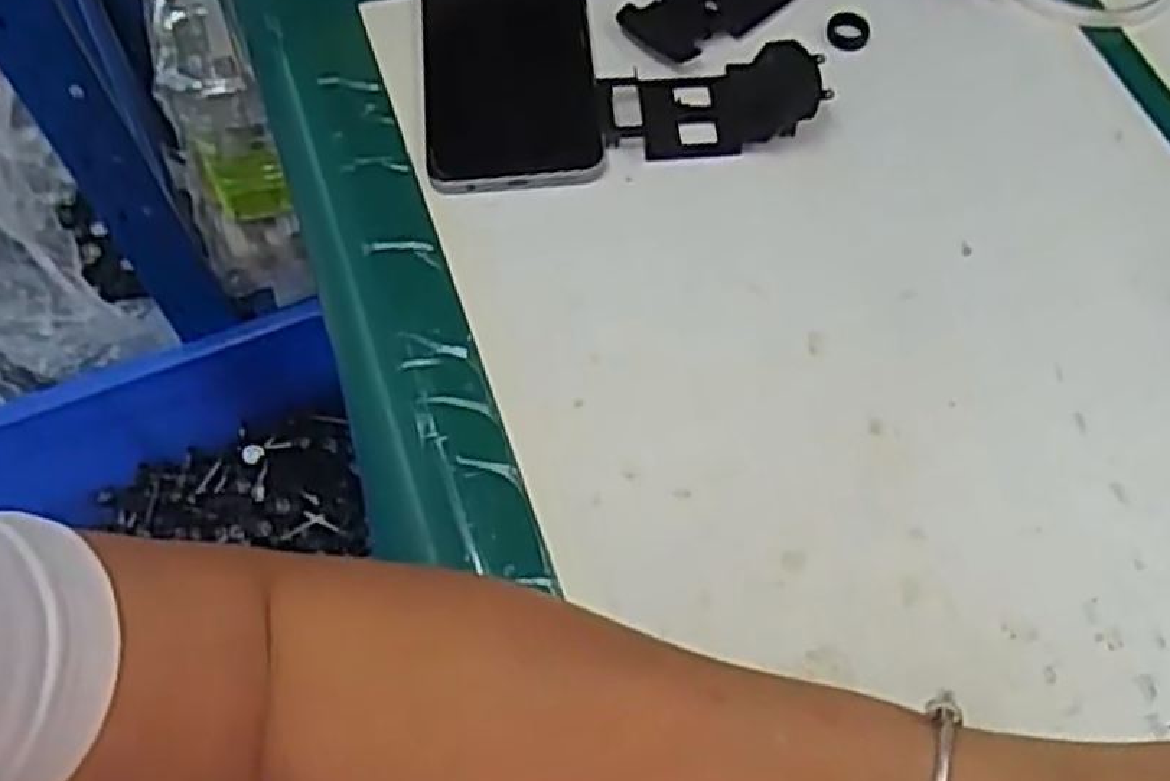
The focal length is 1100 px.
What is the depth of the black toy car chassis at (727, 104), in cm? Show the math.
Edge pixels: (603, 131), (824, 83)
Actual size: about 9.9 cm
Size in pixels = sqrt((824 - 603)^2 + (131 - 83)^2) = 226 px
Depth = focal length * actual size / size in pixels = 1100 * 9.9 / 226 = 48.2 cm
